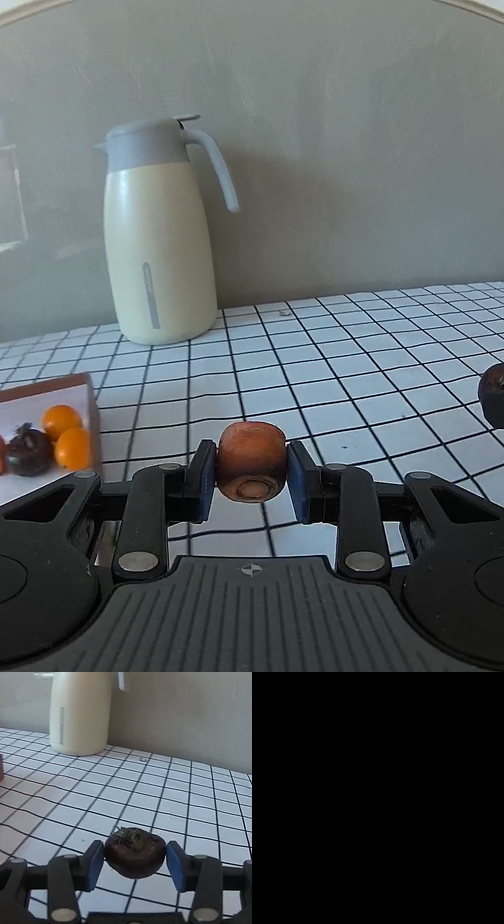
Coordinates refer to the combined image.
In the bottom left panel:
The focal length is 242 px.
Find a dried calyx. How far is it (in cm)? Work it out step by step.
Location: (134, 853)
Endpoints: (124, 877), (143, 830)
Span in pixels = √((143 − 124)² + (877 − 830)²) = 51 px
Real span ≈ 2.9 cm
Distance = focal length × real span / span in pixels = 242 × 2.9 / 51 = 13.8 cm
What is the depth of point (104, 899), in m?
0.215
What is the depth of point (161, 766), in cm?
51.0
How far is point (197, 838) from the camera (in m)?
0.315
